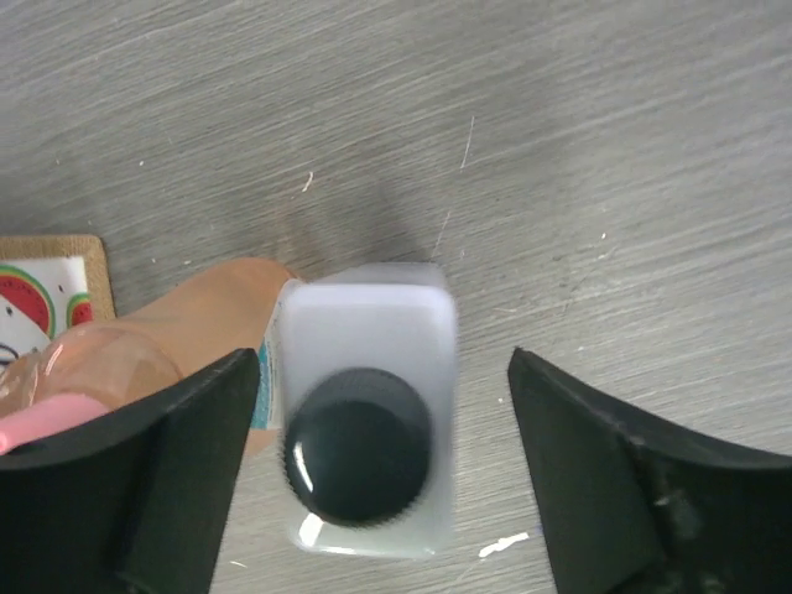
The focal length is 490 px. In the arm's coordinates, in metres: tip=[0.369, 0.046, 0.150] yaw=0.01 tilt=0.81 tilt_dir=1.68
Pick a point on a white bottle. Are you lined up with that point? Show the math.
White bottle: pixel (366, 334)
Going straight down, the gripper lands at: (382, 360)
Offset right in the picture ≈ 0.000 m
Offset up in the picture ≈ 0.012 m
Picture right, in the arm's axes = (cos(yaw), sin(yaw)) = (cos(0.01), sin(0.01)) = (1.000, 0.010)
Picture up, in the arm's axes = (-sin(yaw), cos(yaw)) = (-0.010, 1.000)
Move = offset right · picture right + offset up · picture up = 0.000 · (1.000, 0.010) + 0.012 · (-0.010, 1.000) = (0.000, 0.012) m
Goal = tip + move = (0.369, 0.046) + (0.000, 0.012) = (0.369, 0.058) m
Distance to move = √(0.000² + 0.012²) = 0.012 m
Lined up (within 0.02 m)? 0.012 < 0.02, so yes
